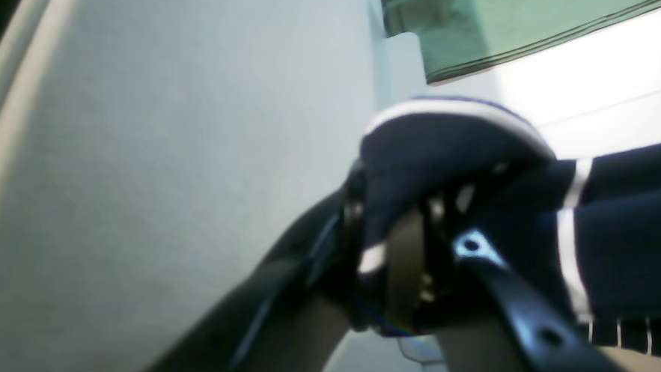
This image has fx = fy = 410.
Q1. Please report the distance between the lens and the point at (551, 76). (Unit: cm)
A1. 61.4 cm

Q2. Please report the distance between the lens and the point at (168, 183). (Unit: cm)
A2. 16.7 cm

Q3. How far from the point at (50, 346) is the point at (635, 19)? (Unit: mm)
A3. 785 mm

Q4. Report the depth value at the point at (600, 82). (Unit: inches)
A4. 22.2 in

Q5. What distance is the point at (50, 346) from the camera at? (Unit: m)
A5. 0.119 m

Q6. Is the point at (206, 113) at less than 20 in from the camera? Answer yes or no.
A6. yes

